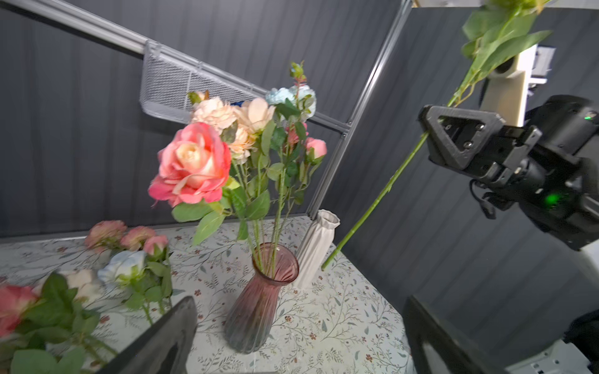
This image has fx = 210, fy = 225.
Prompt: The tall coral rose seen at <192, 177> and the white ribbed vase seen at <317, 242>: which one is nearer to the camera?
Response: The tall coral rose is closer.

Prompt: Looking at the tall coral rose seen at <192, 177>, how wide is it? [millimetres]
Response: 65 millimetres, roughly.

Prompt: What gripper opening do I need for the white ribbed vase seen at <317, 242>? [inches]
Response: 3.1 inches

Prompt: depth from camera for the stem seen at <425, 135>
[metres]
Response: 0.251 metres or so.

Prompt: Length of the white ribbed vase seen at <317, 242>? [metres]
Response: 0.256 metres.

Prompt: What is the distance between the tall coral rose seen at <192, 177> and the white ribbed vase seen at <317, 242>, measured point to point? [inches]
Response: I get 18.4 inches.

